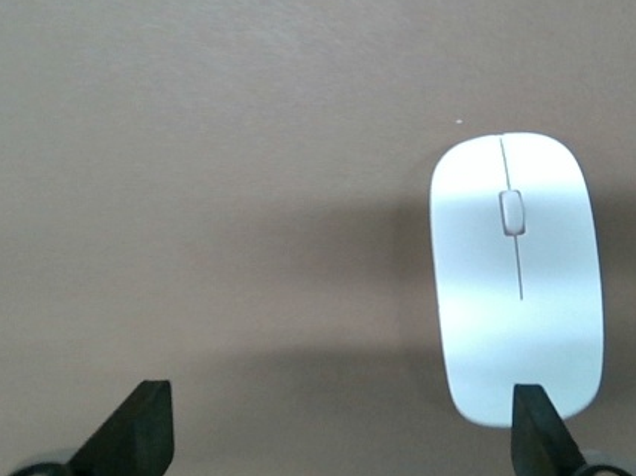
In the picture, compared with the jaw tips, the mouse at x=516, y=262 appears higher.
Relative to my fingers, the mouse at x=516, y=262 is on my right.
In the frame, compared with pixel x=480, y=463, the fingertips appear higher.
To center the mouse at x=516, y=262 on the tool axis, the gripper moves 5.8 centimetres to the right and 3.0 centimetres up.
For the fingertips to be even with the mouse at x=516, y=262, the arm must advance 4.0 centimetres.
